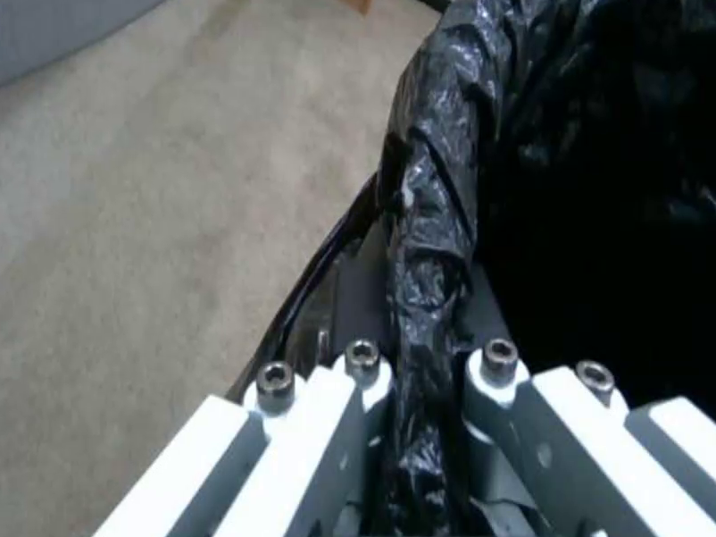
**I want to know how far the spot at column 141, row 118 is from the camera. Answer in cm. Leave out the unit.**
65.7

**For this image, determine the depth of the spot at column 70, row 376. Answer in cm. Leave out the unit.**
43.3

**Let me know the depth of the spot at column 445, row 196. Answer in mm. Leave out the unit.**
105

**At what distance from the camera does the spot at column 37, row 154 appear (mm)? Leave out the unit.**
549

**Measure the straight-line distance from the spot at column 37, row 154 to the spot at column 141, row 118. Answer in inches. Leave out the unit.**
5.8

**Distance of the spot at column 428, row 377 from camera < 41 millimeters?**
Nope

